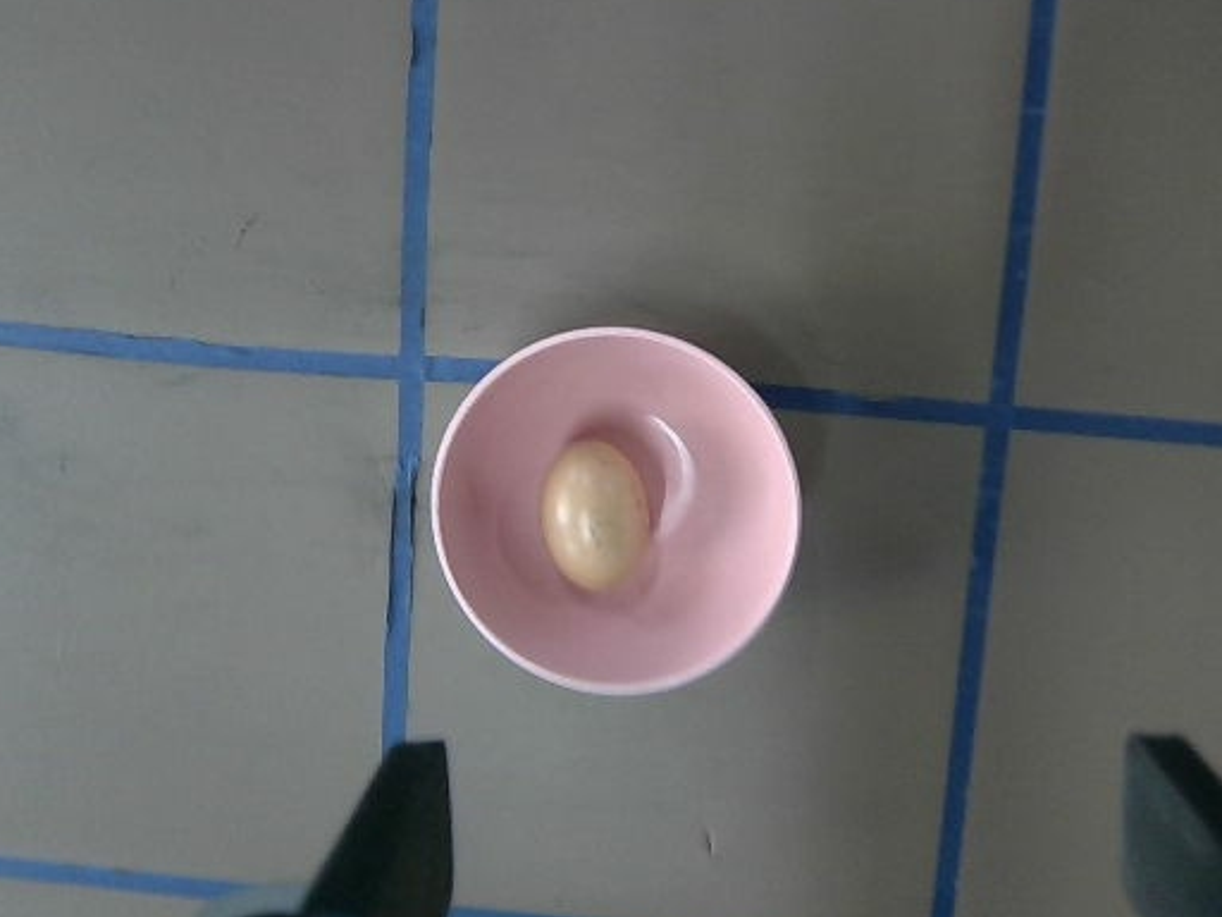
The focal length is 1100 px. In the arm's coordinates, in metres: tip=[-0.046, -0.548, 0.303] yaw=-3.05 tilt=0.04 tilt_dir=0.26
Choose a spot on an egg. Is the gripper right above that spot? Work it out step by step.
Egg: pixel (595, 514)
Going straight down, the gripper lands at: (753, 446)
Offset right in the picture ~ -0.063 m
Offset up in the picture ~ -0.033 m
Picture right, in the arm's axes = (cos(yaw), sin(yaw)) = (cos(-3.05), sin(-3.05)) = (-0.996, -0.091)
Picture up, in the arm's axes = (-sin(yaw), cos(yaw)) = (0.091, -0.996)
Move = offset right * picture right + offset up * picture up = -0.063 * (-0.996, -0.091) + (-0.033) * (0.091, -0.996) = (0.060, 0.039) m
Goal = tip + move = (-0.046, -0.548) + (0.060, 0.039) = (0.014, -0.509) m
Distance to move = sqrt(0.060**2 + 0.039**2) = 0.072 m
Lined up (within 0.02 m)? 0.072 >= 0.02, so no
